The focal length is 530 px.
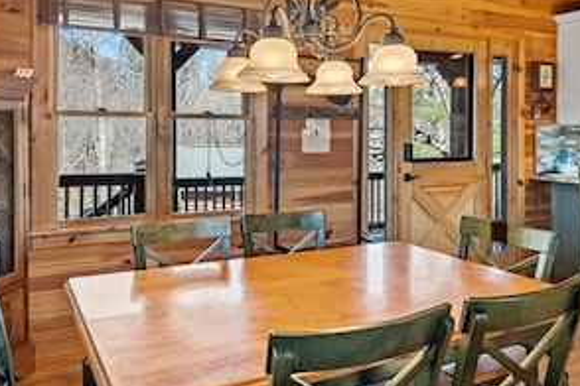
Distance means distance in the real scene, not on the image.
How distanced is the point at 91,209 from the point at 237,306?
6.47 feet

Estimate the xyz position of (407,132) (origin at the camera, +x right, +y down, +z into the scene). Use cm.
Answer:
(99, -54, 455)

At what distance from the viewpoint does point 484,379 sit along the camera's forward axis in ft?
5.99

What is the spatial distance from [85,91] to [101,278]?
1.66 m

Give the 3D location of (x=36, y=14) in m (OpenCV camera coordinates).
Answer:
(-1.55, -1.09, 3.01)

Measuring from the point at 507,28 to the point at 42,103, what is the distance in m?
4.23

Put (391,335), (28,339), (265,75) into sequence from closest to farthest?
(391,335) → (265,75) → (28,339)

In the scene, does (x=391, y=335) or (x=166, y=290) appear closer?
(x=391, y=335)

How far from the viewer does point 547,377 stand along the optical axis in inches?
65.7

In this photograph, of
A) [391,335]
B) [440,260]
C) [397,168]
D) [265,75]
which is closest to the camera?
[391,335]

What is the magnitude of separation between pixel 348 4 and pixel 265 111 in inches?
45.1

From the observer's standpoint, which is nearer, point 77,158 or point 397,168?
point 77,158

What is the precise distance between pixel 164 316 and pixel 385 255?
1.24 m

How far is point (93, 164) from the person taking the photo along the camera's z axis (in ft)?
11.2

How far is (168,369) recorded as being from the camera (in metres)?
1.33

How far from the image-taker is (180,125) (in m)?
3.60

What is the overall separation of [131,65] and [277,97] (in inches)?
42.5

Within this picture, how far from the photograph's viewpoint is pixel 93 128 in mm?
3339

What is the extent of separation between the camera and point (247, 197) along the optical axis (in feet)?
12.8

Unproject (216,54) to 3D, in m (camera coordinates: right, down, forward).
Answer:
(-0.54, -1.01, 3.68)

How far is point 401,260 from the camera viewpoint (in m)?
2.50

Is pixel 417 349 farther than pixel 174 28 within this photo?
No

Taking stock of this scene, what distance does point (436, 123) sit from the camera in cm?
486
